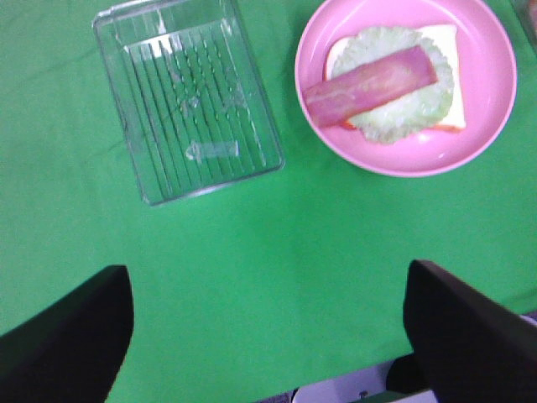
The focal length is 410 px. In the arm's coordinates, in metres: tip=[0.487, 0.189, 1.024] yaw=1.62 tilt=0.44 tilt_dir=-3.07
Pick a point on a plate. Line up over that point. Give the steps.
Plate: at (430, 151)
Going straight down, the gripper lands at: (263, 238)
Error right in the picture ≈ 0.166 m
Error up in the picture ≈ 0.089 m
Picture right, in the arm's axes = (cos(yaw), sin(yaw)) = (cos(1.62), sin(1.62)) = (-0.049, 0.999)
Picture up, in the arm's axes = (-sin(yaw), cos(yaw)) = (-0.999, -0.049)
Move = error right * picture right + error up * picture up = 0.166 * (-0.049, 0.999) + 0.089 * (-0.999, -0.049) = (-0.097, 0.161) m
Target = tip + move = (0.487, 0.189) + (-0.097, 0.161) = (0.390, 0.350) m
Distance to move = sqrt((-0.097)^2 + 0.161^2) = 0.188 m
Lined up before the move (within 0.02 m)? 0.188 >= 0.02, so no
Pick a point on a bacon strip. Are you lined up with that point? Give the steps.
Bacon strip: at (379, 81)
Going straight down, the gripper lands at: (263, 238)
Error right in the picture ≈ 0.110 m
Error up in the picture ≈ 0.153 m
Picture right, in the arm's axes = (cos(yaw), sin(yaw)) = (cos(1.62), sin(1.62)) = (-0.049, 0.999)
Picture up, in the arm's axes = (-sin(yaw), cos(yaw)) = (-0.999, -0.049)
Move = error right * picture right + error up * picture up = 0.110 * (-0.049, 0.999) + 0.153 * (-0.999, -0.049) = (-0.158, 0.102) m
Target = tip + move = (0.487, 0.189) + (-0.158, 0.102) = (0.329, 0.291) m
Distance to move = sqrt((-0.158)^2 + 0.102^2) = 0.188 m
Lined up (within 0.02 m)? 0.188 >= 0.02, so no
